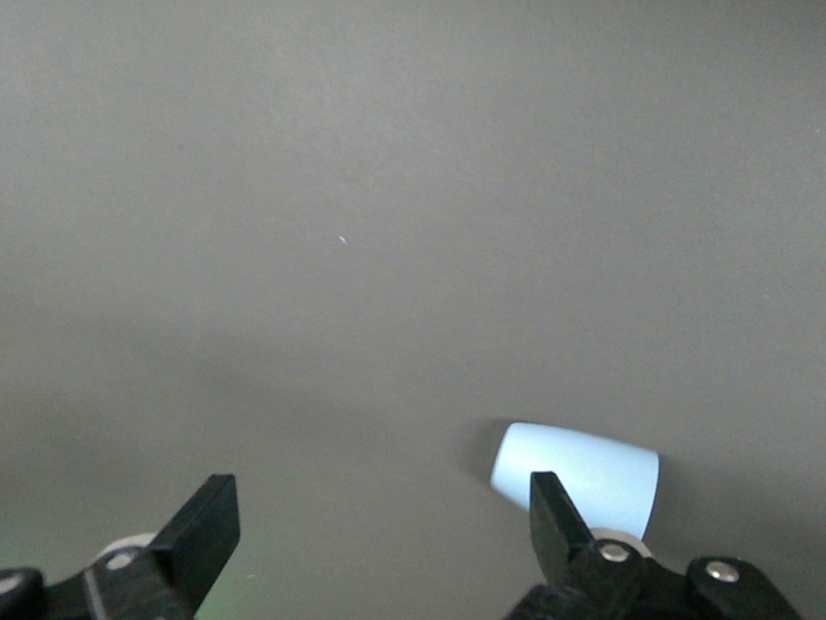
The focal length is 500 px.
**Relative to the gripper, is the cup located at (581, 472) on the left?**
No

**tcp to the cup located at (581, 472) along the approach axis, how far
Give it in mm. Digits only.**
169

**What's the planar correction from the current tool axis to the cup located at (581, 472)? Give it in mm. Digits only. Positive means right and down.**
[121, 59]

